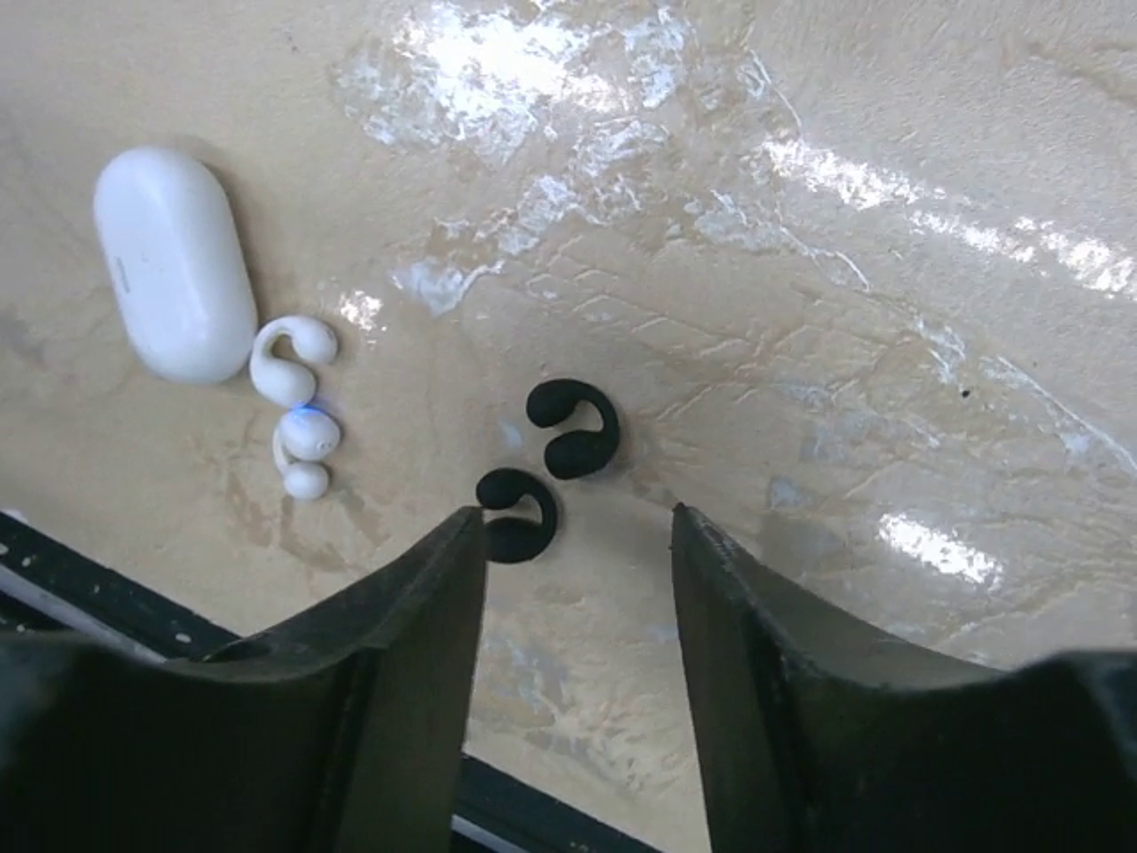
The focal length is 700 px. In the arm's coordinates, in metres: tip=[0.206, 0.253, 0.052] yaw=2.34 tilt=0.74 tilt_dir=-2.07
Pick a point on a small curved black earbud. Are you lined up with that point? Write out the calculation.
Small curved black earbud: pixel (581, 452)
Where the gripper would land if it went straight down: (621, 474)
Error right in the picture ≈ -0.009 m
Error up in the picture ≈ 0.007 m
Picture right, in the arm's axes = (cos(yaw), sin(yaw)) = (cos(2.34), sin(2.34)) = (-0.696, 0.718)
Picture up, in the arm's axes = (-sin(yaw), cos(yaw)) = (-0.718, -0.696)
Move = error right × picture right + error up × picture up = -0.009 × (-0.696, 0.718) + 0.007 × (-0.718, -0.696) = (0.001, -0.011) m
Goal = tip + move = (0.206, 0.253) + (0.001, -0.011) = (0.207, 0.242) m
Length of the move = √(0.001² + (-0.011)²) = 0.011 m
Lined up (within 0.02 m)? 0.011 < 0.02, so yes
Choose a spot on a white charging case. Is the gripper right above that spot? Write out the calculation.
White charging case: pixel (164, 217)
Where the gripper would land if it went straight down: (621, 474)
Error right in the picture ≈ -0.121 m
Error up in the picture ≈ 0.069 m
Picture right, in the arm's axes = (cos(yaw), sin(yaw)) = (cos(2.34), sin(2.34)) = (-0.696, 0.718)
Picture up, in the arm's axes = (-sin(yaw), cos(yaw)) = (-0.718, -0.696)
Move = error right × picture right + error up × picture up = -0.121 × (-0.696, 0.718) + 0.069 × (-0.718, -0.696) = (0.035, -0.135) m
Goal = tip + move = (0.206, 0.253) + (0.035, -0.135) = (0.241, 0.118) m
Length of the move = √(0.035² + (-0.135)²) = 0.139 m
Lined up (within 0.02 m)? 0.139 ≥ 0.02, so no
